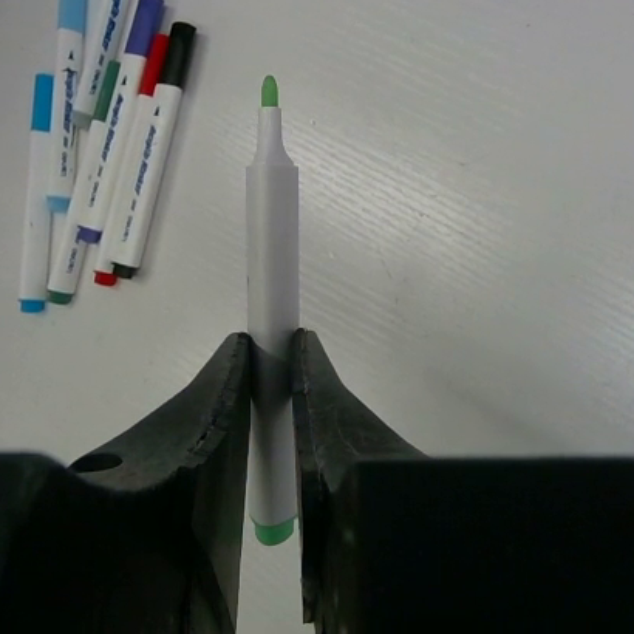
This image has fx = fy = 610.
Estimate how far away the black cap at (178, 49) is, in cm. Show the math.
True size ≈ 2.8 cm
Endpoints: (171, 83), (185, 23)
Apparent size = sqrt((185 - 171)^2 + (83 - 23)^2) = 62 px
Depth = focal length * true size / apparent size = 610 * 2.8 / 62 = 27.5 cm
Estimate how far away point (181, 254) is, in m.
0.280
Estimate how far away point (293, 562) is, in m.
0.251
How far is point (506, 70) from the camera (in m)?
0.237
